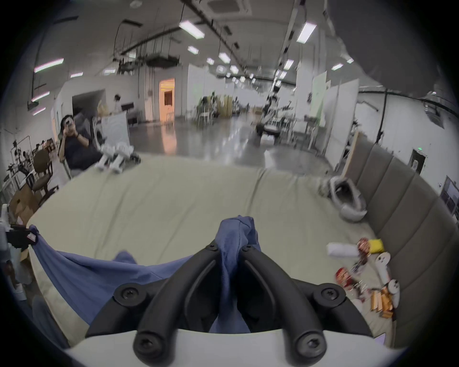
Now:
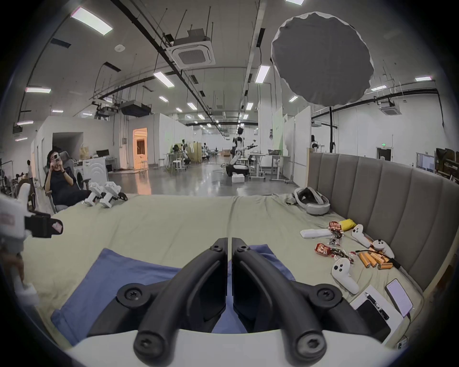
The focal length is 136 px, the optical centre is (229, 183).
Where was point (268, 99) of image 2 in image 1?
[310, 60]
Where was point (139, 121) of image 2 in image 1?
[167, 73]
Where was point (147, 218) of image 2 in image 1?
[155, 189]
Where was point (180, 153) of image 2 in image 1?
[209, 106]
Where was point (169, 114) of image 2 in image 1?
[199, 65]
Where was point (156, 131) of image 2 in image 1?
[184, 82]
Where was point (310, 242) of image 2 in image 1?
[334, 260]
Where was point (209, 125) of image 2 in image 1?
[242, 78]
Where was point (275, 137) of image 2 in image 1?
[314, 103]
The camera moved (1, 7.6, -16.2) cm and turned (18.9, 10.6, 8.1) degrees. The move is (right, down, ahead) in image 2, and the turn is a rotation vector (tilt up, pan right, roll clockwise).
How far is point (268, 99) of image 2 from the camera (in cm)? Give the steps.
Match in image 1: (310, 60)
Lens distortion: too large to triangulate
Depth by eye ≈ 525.1 cm
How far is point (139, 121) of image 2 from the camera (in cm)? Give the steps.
Match in image 1: (167, 73)
Lens distortion: too large to triangulate
Depth by eye ≈ 594.5 cm
